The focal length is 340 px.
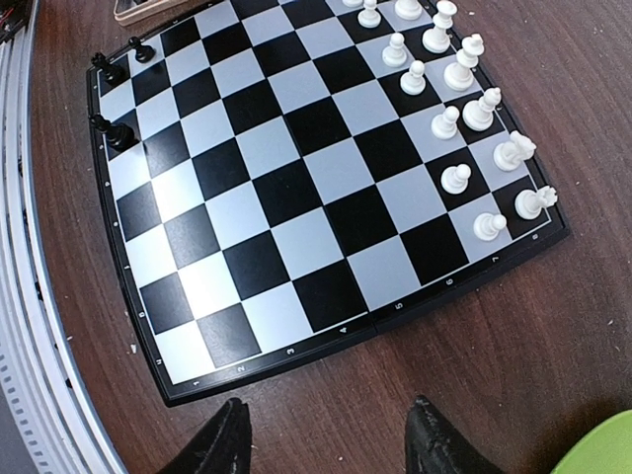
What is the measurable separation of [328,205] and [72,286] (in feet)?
0.686

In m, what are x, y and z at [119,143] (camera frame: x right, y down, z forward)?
(-0.140, -0.063, 0.199)

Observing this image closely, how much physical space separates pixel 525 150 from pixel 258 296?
168mm

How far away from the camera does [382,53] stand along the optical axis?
197 millimetres

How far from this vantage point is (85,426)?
0.647 ft

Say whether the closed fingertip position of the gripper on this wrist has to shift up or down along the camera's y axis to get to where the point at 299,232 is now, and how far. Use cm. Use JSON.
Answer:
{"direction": "up", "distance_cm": 5.6}

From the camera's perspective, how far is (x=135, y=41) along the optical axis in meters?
0.203

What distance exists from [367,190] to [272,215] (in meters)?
0.056

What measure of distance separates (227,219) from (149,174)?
6.7cm

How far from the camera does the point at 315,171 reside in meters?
0.190

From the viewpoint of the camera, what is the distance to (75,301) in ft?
0.690

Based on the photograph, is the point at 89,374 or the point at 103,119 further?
the point at 89,374

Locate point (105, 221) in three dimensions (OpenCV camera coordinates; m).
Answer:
(-0.149, -0.009, 0.198)

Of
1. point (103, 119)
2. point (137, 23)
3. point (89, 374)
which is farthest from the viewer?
point (137, 23)

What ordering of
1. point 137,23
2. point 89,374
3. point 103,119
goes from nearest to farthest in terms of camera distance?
1. point 103,119
2. point 89,374
3. point 137,23

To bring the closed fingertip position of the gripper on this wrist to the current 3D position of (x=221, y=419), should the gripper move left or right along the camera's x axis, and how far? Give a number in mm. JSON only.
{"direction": "left", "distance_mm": 28}

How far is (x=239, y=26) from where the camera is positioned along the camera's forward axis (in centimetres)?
21.0

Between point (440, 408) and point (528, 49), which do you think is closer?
point (440, 408)

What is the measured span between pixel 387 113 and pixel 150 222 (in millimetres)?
162

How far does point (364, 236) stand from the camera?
0.183 m

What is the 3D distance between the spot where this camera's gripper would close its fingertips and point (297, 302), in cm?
9.2

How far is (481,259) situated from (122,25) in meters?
0.361

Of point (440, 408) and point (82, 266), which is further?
point (82, 266)

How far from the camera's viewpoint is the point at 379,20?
19.8 centimetres

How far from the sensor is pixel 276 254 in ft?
0.609

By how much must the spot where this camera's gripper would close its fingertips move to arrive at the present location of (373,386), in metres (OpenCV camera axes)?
(0.030, 0.037, 0.095)

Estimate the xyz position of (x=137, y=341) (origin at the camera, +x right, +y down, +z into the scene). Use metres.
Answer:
(-0.128, 0.074, 0.202)
